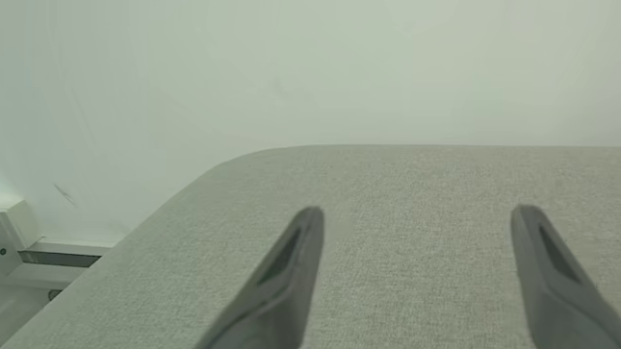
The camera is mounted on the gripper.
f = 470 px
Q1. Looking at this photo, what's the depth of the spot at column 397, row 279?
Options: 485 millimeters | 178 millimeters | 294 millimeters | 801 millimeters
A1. 294 millimeters

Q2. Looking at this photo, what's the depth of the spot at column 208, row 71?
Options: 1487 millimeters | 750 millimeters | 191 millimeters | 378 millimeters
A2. 750 millimeters

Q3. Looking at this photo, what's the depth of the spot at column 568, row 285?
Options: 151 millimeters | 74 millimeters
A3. 74 millimeters

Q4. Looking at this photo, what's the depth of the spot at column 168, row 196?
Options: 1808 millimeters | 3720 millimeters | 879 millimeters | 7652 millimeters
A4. 879 millimeters

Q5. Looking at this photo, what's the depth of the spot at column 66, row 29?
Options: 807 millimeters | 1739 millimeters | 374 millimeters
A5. 807 millimeters

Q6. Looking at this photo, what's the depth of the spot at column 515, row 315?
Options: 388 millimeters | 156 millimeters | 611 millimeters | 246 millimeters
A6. 246 millimeters

